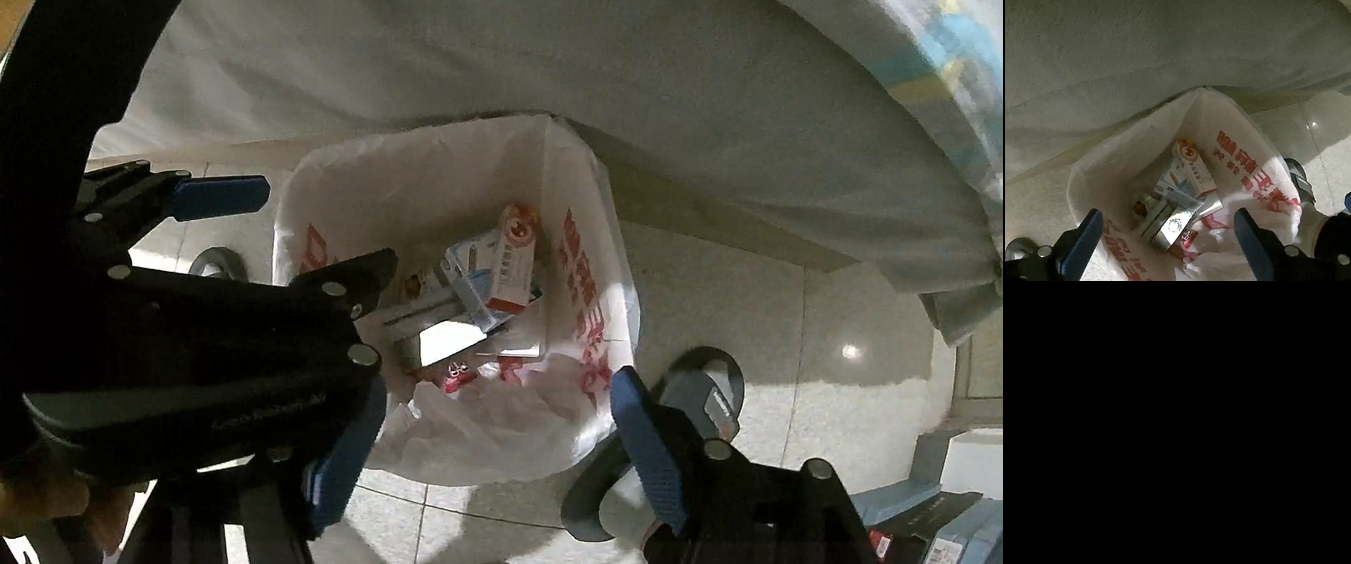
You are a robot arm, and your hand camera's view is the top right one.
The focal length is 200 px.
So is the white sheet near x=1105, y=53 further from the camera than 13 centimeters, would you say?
No.
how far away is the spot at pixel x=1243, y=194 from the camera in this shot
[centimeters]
About 31.5 centimeters.
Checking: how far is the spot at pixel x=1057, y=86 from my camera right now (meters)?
About 0.089 meters.
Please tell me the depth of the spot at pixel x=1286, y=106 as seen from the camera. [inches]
About 21.2 inches.
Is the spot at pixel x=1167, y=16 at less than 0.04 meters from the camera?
No.
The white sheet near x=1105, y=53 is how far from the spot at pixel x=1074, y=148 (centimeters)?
About 18.6 centimeters.
